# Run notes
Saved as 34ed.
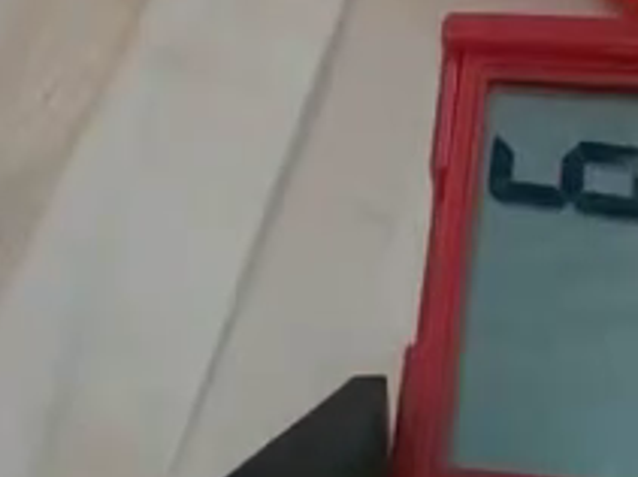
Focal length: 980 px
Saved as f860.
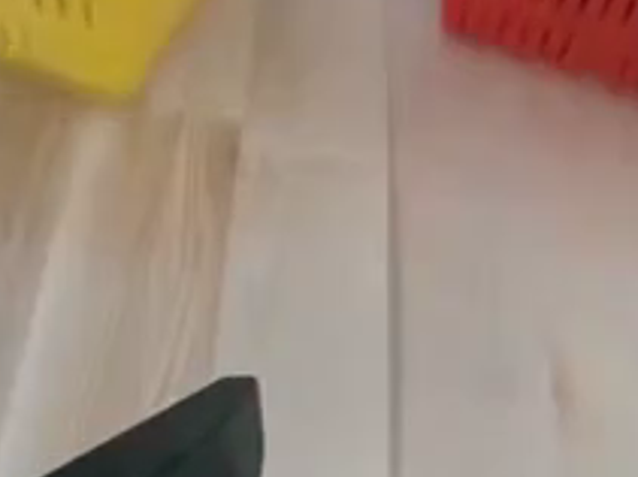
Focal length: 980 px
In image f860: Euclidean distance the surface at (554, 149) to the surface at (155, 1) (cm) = 13.0
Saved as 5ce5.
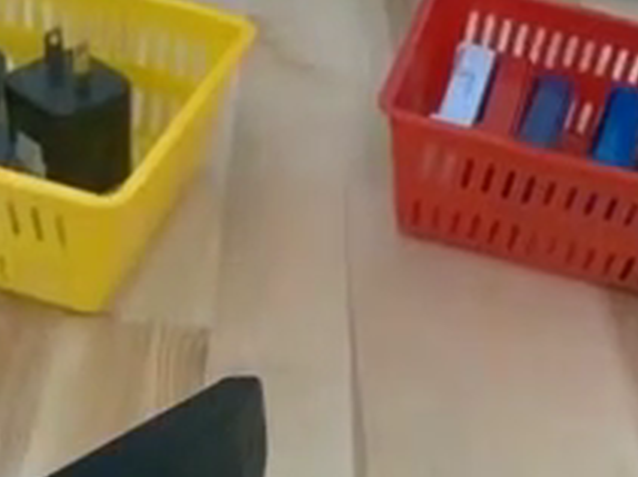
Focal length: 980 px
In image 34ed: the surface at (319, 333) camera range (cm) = 23.2
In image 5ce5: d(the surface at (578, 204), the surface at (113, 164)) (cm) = 15.7
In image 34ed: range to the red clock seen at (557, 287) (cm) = 10.6
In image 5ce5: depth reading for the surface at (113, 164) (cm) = 34.3
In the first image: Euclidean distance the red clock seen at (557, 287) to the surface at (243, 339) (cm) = 12.6
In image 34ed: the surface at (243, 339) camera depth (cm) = 22.4
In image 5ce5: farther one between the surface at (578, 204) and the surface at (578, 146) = surface at (578, 146)
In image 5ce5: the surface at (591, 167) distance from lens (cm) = 31.2
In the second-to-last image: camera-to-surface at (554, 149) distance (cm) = 30.7
